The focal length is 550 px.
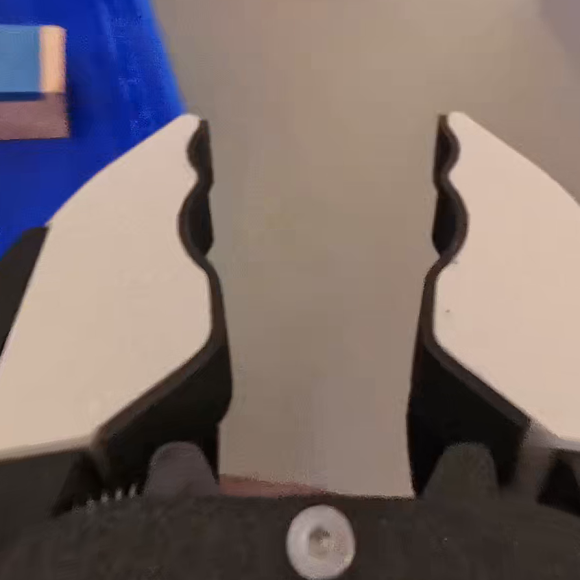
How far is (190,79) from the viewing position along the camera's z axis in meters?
0.302

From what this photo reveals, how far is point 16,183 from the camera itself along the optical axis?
0.859 ft

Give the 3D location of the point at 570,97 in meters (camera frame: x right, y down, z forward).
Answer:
(0.203, -0.139, 0.367)

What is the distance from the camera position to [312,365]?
0.883ft

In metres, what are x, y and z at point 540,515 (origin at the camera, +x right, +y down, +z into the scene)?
(0.023, 0.020, 0.056)

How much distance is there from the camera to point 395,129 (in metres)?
0.323

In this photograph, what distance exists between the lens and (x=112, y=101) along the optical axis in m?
0.286

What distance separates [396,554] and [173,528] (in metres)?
0.020

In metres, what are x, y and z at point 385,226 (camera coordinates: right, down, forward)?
(0.053, -0.037, 0.300)

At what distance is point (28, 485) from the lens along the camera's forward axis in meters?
0.066

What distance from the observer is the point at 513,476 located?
71 millimetres

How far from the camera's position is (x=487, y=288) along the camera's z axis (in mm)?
80

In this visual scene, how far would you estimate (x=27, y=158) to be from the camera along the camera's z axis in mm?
267
